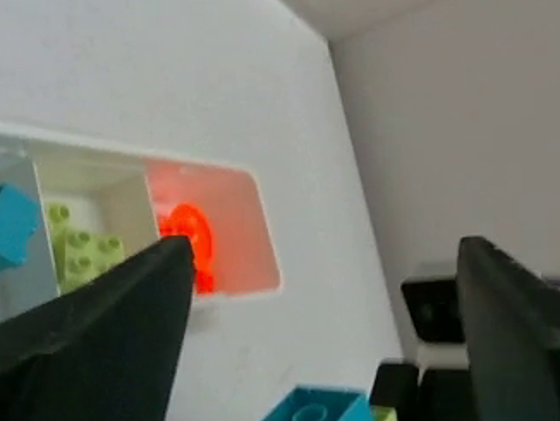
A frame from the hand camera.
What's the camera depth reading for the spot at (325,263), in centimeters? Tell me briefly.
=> It's about 71.8 centimeters away.
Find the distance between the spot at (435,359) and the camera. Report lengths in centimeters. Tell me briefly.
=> Roughly 35.4 centimeters.
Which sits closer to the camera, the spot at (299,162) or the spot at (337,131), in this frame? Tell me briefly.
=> the spot at (299,162)
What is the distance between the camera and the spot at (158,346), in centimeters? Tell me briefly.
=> About 12.9 centimeters from the camera.
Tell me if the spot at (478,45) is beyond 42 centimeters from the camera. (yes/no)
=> Yes
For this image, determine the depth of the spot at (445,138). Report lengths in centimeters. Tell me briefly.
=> Maybe 89.6 centimeters.
